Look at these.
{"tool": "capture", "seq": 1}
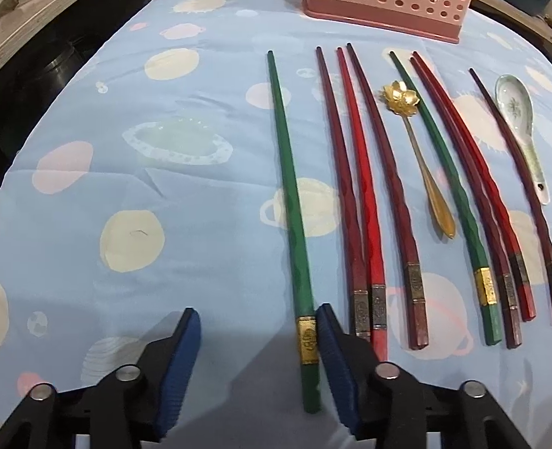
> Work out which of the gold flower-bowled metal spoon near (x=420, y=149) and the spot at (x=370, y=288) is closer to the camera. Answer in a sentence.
Of the gold flower-bowled metal spoon near (x=420, y=149) and the spot at (x=370, y=288), the camera is closer to the spot at (x=370, y=288).
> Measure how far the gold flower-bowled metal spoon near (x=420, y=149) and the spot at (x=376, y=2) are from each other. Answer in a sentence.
As the crow flies, the gold flower-bowled metal spoon near (x=420, y=149) to the spot at (x=376, y=2) is 19.0 centimeters.
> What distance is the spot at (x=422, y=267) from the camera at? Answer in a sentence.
Measured from the camera, the spot at (x=422, y=267) is 13.8 centimeters away.
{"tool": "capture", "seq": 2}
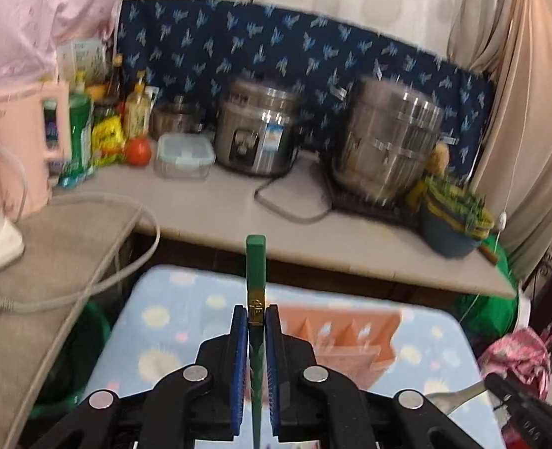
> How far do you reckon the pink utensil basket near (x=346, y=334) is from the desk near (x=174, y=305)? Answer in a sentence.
Going straight from the pink utensil basket near (x=346, y=334) to the desk near (x=174, y=305) covers 28.3 centimeters.
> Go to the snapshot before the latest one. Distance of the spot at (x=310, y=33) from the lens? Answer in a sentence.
The range from the camera to the spot at (x=310, y=33) is 24.2 centimeters.
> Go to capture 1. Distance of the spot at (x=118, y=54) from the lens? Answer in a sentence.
The camera sees the spot at (x=118, y=54) at a depth of 22.6 centimeters.
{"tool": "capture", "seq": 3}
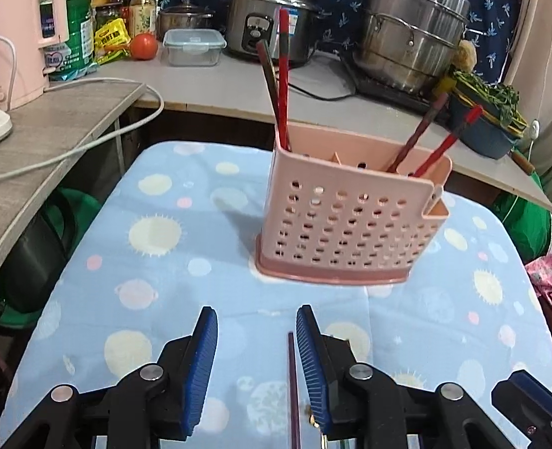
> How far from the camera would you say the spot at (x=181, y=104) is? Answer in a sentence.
The distance between the camera and the spot at (x=181, y=104) comes out to 50.3 centimeters.
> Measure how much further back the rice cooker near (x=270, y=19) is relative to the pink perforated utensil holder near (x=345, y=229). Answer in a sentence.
Along the optical axis, the rice cooker near (x=270, y=19) is offset behind the pink perforated utensil holder near (x=345, y=229) by 35.9 centimeters.
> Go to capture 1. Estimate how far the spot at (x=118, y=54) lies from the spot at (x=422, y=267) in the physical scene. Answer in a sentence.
The spot at (x=118, y=54) lies at a distance from the spot at (x=422, y=267) of about 29.4 centimeters.
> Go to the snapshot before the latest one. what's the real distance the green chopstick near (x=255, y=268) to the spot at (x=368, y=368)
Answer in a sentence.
Taking depth into account, the green chopstick near (x=255, y=268) and the spot at (x=368, y=368) are 31.1 centimeters apart.
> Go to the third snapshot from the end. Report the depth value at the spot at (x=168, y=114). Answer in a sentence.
In camera coordinates, the spot at (x=168, y=114) has a depth of 18.2 centimeters.
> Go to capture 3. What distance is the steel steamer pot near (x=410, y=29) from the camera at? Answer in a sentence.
The depth of the steel steamer pot near (x=410, y=29) is 55.0 centimeters.
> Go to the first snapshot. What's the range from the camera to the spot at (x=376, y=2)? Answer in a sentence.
The spot at (x=376, y=2) is at a depth of 24.1 centimeters.
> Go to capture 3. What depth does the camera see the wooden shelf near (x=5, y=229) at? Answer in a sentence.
The photo places the wooden shelf near (x=5, y=229) at a depth of 21.2 centimeters.
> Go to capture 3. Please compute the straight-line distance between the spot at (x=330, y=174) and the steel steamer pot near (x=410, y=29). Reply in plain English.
Straight-line distance, the spot at (x=330, y=174) to the steel steamer pot near (x=410, y=29): 58.3 centimeters.
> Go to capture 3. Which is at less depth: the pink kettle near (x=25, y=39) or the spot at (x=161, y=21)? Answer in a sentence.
Checking the pink kettle near (x=25, y=39) against the spot at (x=161, y=21), the one with less depth is the pink kettle near (x=25, y=39).
